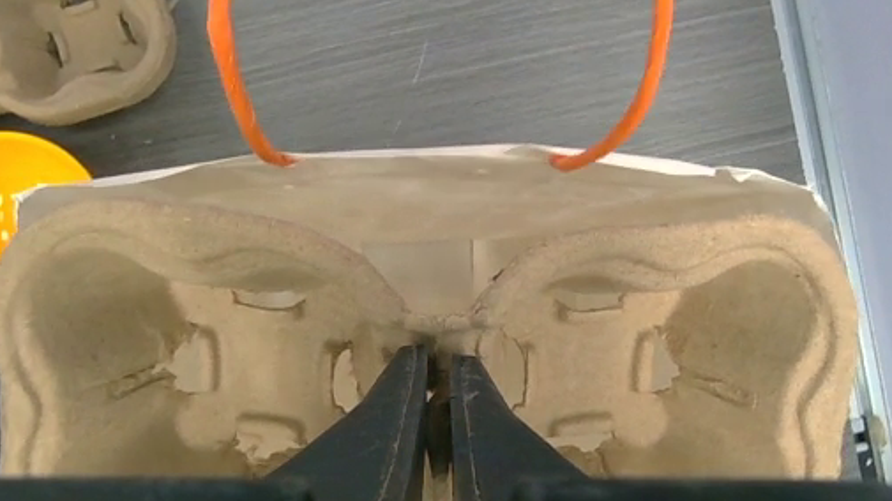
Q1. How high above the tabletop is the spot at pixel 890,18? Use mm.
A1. Its height is 39 mm.

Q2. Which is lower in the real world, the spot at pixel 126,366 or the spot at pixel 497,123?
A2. The spot at pixel 497,123 is lower.

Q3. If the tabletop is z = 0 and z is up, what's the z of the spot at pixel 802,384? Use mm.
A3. It's 285 mm up.

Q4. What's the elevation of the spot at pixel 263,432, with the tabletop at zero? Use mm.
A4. Its height is 253 mm.

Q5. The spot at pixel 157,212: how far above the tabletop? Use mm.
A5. Its height is 299 mm.

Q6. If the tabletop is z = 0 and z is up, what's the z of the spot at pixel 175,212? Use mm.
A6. Its height is 300 mm.

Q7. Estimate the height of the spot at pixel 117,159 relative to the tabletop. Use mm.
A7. Its height is 0 mm.

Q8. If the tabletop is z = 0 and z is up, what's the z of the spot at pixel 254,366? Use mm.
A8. Its height is 257 mm.

